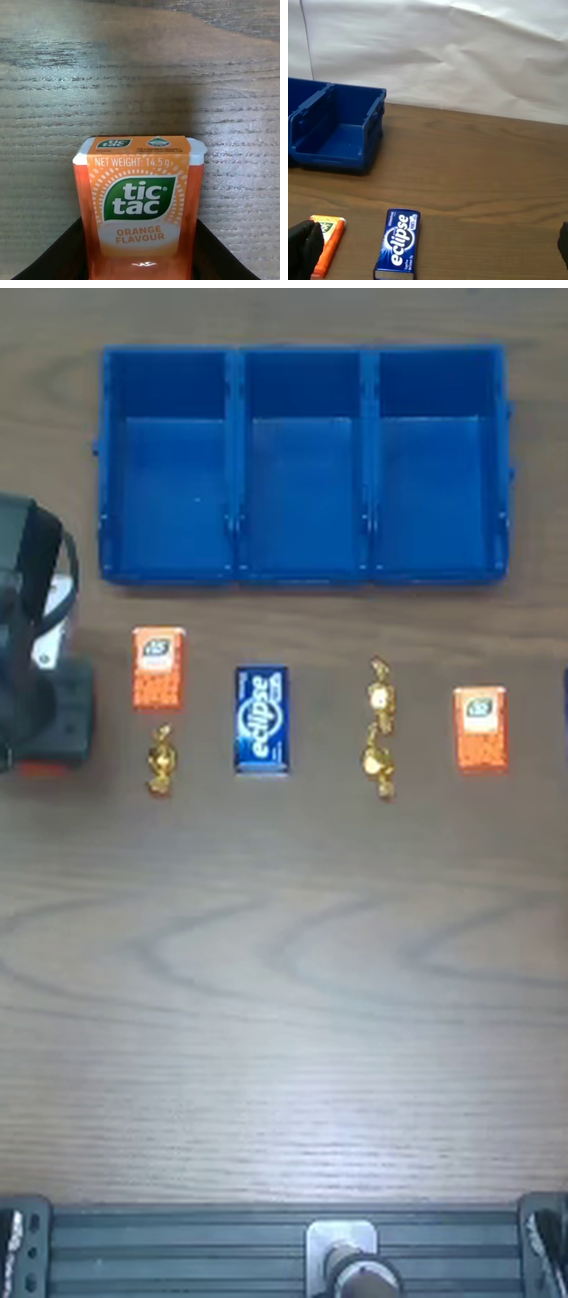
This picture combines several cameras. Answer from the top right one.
* **end effector lateral offset to the blue candy pack at x=398, y=240:** Left: 4.9 centimeters
* **up/down move to align with the blue candy pack at x=398, y=240 (tool frame):** Down: 13.6 centimeters
